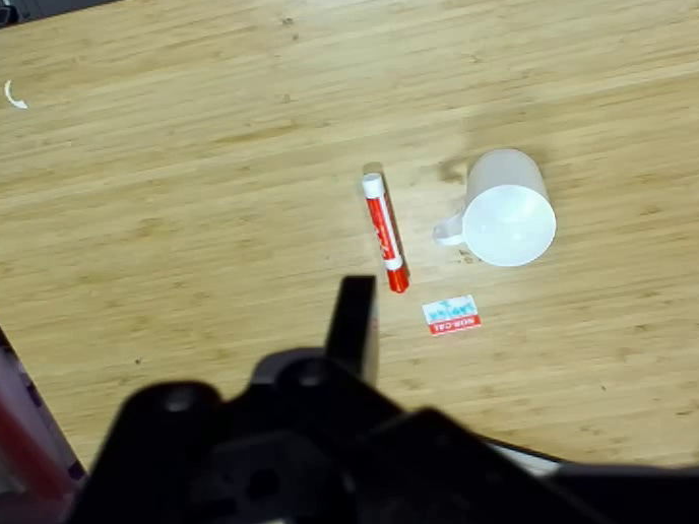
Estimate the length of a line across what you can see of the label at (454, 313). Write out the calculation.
Physical size ≈ 5.0 cm
Opposite edges: (427, 320), (476, 309)
Size in pixels = √((476 − 427)² + (320 − 309)²) = 50 px
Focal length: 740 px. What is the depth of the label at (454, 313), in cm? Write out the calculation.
Distance from the camera = focal length × physical size ÷ size in pixels = 740 × 5.0 ÷ 50 = 74.0 cm
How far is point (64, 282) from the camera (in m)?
0.723
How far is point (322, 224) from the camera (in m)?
0.684
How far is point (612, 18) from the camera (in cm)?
57.9
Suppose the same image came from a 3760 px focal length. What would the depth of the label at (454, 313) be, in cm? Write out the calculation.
Distance from the camera = focal length × physical size ÷ size in pixels = 3760 × 5.0 ÷ 50 = 376.0 cm
